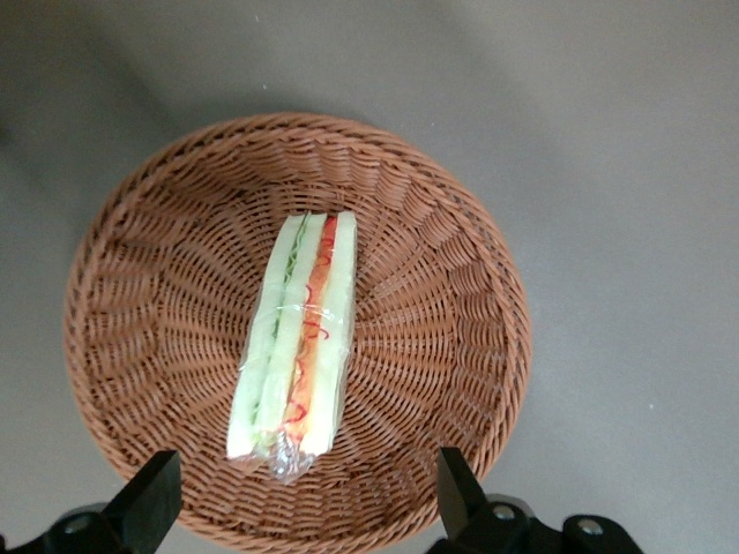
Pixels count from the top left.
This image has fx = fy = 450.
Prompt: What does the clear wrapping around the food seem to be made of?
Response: thin plastic

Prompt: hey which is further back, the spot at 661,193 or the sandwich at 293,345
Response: The spot at 661,193

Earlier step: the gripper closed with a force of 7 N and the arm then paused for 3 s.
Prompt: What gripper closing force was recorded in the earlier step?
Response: 7 N

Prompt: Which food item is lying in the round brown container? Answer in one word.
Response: sandwich

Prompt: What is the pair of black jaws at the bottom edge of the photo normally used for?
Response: gripping objects

